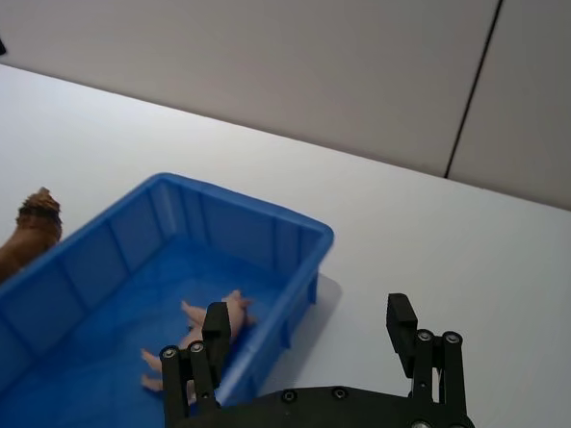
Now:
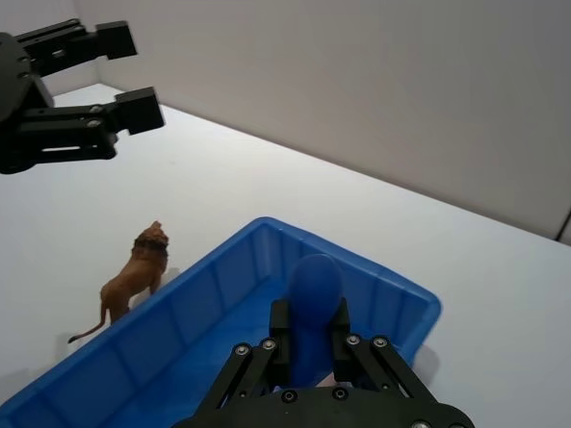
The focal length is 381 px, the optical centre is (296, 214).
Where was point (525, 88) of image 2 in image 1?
[404, 35]
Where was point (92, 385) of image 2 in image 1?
out of view
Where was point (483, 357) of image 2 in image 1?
[381, 282]
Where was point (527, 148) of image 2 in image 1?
[412, 93]
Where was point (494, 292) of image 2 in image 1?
[390, 227]
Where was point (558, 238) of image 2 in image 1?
[446, 175]
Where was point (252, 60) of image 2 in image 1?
[144, 20]
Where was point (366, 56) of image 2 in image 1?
[258, 10]
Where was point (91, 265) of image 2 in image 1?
out of view
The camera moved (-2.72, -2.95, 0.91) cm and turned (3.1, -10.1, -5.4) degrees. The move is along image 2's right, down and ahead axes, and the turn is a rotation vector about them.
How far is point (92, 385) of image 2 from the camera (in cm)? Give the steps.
In image 1: out of view, so can't triangulate
Estimated depth ≈ 25.6 cm
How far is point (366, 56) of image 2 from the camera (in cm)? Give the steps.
In image 1: (258, 10)
Lens distortion: small
With the camera's turn undone = (258, 10) rotated by (-3.1, 10.1, 5.4) degrees = (343, 36)
Shift in x = 343 - 366 = -23 px
Pixels from centre = 343 - 296 = 47 px
Depth = (focal length * move right - pixels from centre * move ahead) / shift = (381 * (-2.72) - 47 * 0.91) / (-23) = (-1036.32 - 42.77) / (-23) = -1079.09 / (-23) = 46.9 cm
